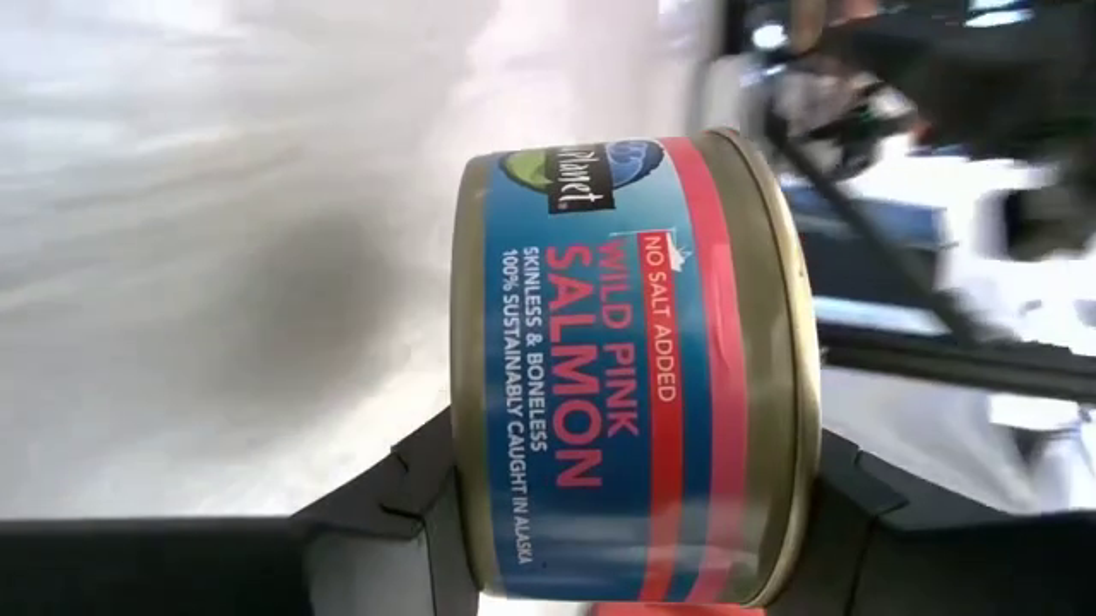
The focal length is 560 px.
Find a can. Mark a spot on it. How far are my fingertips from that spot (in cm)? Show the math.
Where the fingertips would meet: pixel (604, 409), depth ≈ 11.0 cm
Can: pixel (637, 430), depth ≈ 6.6 cm
Forward = object depth − fingertip depth = 6.6 − 11.0 = -4.4 cm
Right of the fingertips ≈ 0.0 cm
Down from the fingertips ≈ -0.5 cm
Total distance = √(forward² + right² + down²) = √((-4.4)² + 0.0² + (-0.5)²) = 4.4 cm
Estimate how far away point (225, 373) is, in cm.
10.1
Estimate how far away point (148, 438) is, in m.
0.090
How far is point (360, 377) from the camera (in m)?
0.133
